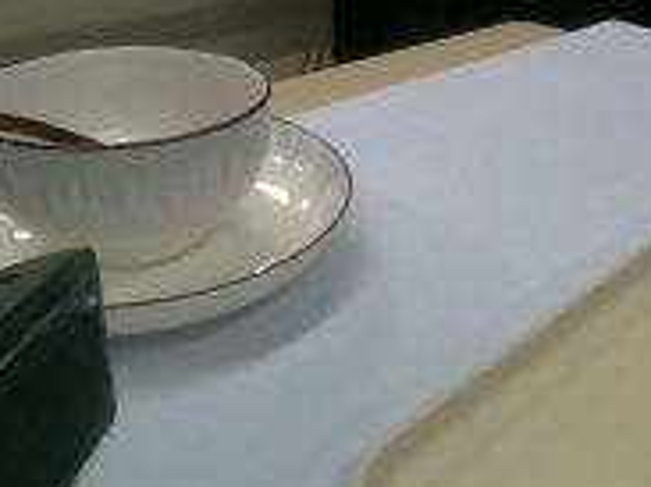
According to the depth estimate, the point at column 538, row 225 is 36.4 cm from the camera.
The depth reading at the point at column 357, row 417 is 25.3 cm.
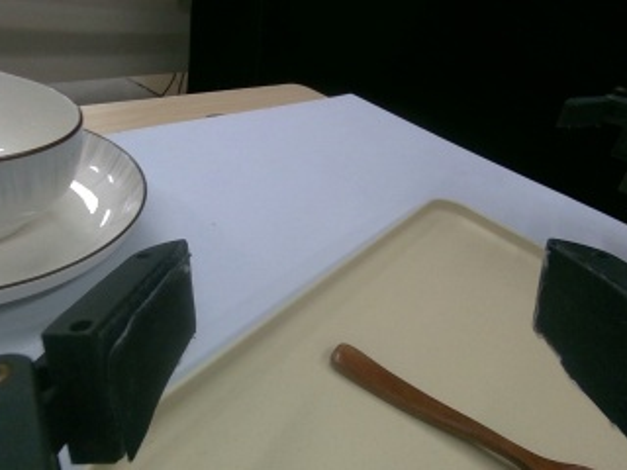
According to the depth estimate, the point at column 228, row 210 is 32.2 cm from the camera.
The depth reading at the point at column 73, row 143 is 21.3 cm.
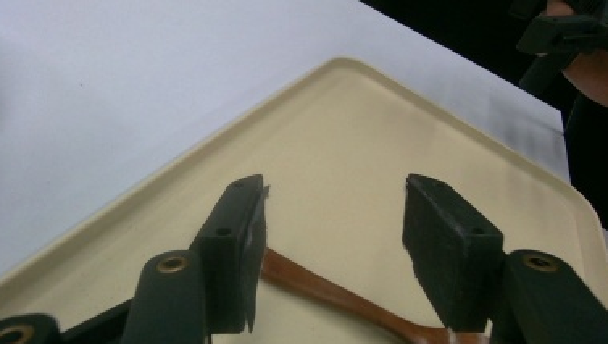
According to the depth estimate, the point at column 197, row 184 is 18.8 cm from the camera.
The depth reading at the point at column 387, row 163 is 26.6 cm.
